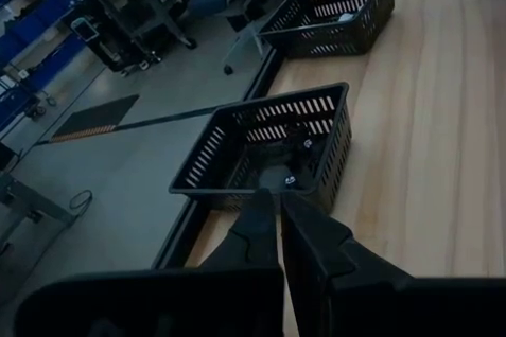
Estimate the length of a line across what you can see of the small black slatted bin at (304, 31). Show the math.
True size ≈ 16.6 cm
Edges: (262, 38), (394, 3)
Size in pixels = √((394 − 262)² + (38 − 3)²) = 137 px
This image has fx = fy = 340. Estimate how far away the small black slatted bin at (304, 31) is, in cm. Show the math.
Distance = focal length × true size ÷ size in pixels = 340 × 16.6 ÷ 137 = 41.2 cm
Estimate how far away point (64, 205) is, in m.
2.570
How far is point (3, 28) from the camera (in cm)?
404.9
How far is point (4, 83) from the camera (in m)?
4.379
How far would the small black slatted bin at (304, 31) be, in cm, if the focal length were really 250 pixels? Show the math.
Distance = focal length × true size ÷ size in pixels = 250 × 16.6 ÷ 137 = 30.3 cm
